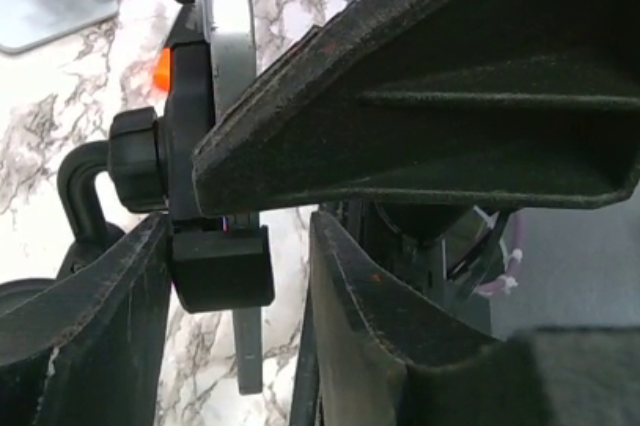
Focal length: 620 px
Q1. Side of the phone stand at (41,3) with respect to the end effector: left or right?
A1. left

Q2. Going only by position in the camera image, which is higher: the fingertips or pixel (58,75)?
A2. pixel (58,75)

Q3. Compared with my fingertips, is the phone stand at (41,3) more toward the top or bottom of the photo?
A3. top

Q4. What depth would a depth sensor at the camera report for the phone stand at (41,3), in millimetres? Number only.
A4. 464

